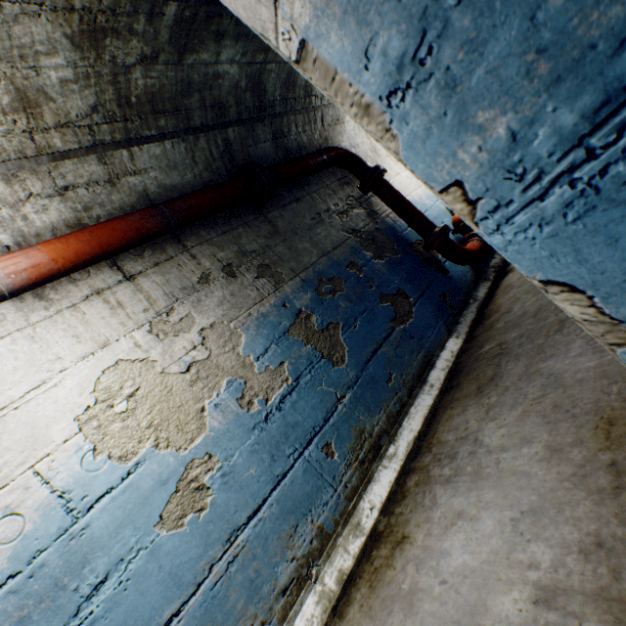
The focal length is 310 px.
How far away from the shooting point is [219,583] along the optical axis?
156 cm

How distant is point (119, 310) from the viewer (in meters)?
2.02

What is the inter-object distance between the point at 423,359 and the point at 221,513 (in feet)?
6.71

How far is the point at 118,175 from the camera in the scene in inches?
86.4

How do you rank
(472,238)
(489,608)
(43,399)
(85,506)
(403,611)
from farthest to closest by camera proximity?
(472,238)
(43,399)
(85,506)
(403,611)
(489,608)

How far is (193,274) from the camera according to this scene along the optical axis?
2.37 metres

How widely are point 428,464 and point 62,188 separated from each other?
9.51 feet

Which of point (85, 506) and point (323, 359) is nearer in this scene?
point (85, 506)

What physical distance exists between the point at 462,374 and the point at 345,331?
104cm

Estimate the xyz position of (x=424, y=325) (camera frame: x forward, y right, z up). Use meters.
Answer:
(3.15, 1.12, -0.12)

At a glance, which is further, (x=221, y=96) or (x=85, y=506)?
(x=221, y=96)

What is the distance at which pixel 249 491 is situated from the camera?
71.3 inches

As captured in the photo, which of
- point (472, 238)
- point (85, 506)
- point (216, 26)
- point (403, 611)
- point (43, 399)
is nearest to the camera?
point (403, 611)

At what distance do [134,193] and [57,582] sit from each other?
225cm

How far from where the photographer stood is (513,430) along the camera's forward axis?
5.35 feet

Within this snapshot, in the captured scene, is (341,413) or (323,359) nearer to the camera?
(341,413)

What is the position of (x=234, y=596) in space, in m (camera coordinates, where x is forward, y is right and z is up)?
(1.56, -0.39, -1.41)

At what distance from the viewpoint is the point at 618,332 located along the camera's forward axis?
24.6 inches

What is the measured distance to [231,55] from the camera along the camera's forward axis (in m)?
2.42

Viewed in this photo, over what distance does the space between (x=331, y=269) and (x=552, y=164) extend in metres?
2.50

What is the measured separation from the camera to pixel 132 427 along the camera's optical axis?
1735 millimetres

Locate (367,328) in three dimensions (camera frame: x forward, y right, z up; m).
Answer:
(2.82, 0.49, -0.14)

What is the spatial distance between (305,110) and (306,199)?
102 centimetres
